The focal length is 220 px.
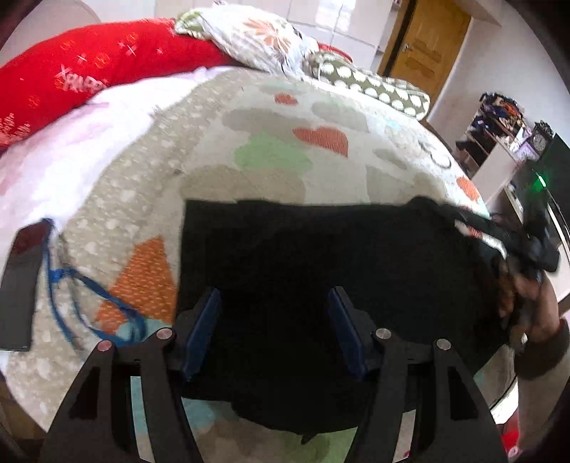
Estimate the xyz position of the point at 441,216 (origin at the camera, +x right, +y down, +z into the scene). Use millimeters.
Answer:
(212, -20, 219)

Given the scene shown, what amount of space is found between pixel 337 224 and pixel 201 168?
0.508 ft

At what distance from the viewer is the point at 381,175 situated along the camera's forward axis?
286mm

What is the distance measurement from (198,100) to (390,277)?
397 mm

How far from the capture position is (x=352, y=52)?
4.626ft

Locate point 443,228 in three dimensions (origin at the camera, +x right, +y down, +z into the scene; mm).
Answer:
(212, -5, 216)

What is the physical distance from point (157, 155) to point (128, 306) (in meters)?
0.183

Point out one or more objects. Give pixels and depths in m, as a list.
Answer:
- black pants (321, 267): 0.165 m
- heart-patterned blanket (271, 157): 0.259 m

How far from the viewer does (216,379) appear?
111 mm

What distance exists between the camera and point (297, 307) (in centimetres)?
14.5

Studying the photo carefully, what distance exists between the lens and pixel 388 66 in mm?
1803

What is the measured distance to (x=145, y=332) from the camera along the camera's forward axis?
11.9cm

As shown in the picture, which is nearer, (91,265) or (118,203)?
(91,265)

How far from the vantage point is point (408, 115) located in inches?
21.46

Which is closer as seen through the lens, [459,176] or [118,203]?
[118,203]

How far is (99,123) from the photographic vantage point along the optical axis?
280mm

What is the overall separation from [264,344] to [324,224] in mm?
110
